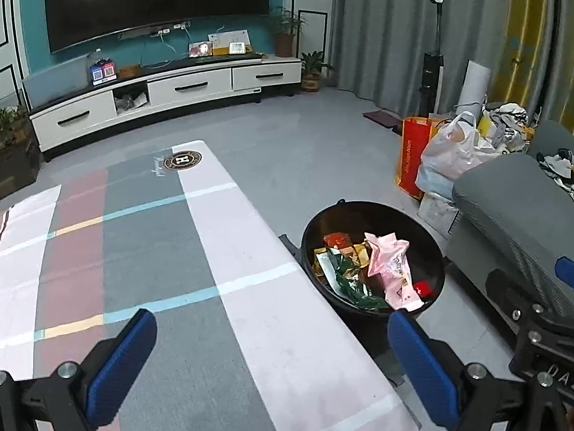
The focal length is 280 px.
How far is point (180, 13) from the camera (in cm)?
150.8
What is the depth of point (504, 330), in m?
0.69
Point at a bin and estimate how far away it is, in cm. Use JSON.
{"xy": [371, 259], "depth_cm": 36.8}
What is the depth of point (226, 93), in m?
1.89
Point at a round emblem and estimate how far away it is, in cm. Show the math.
Location: (182, 160)
Edge pixels: (163, 165), (201, 155)
Span in pixels = √((201 - 163)² + (165 - 155)²) = 39 px
Physical span ≈ 8.4 cm
Distance = focal length · physical span / span in pixels = 280 · 8.4 / 39 = 60.3 cm
